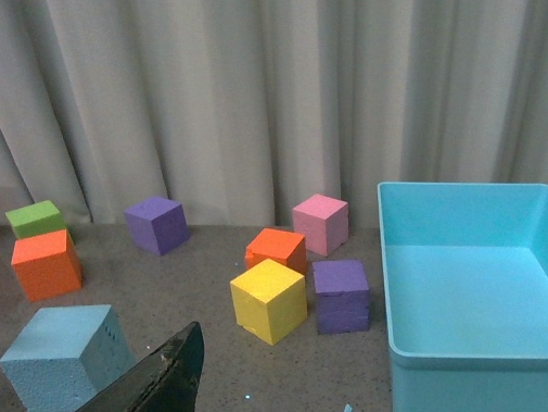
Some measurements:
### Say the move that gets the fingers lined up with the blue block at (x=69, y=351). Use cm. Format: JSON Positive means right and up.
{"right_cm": -20.4, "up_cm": -16.0}

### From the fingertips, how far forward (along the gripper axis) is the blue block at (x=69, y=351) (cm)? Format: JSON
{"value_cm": 15.3}

